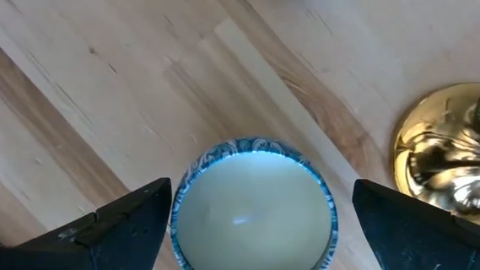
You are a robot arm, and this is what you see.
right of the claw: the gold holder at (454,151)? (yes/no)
Yes.
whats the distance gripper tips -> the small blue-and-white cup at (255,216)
1.0 cm from the fingertips.
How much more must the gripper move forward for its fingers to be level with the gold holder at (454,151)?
1.2 cm or so.
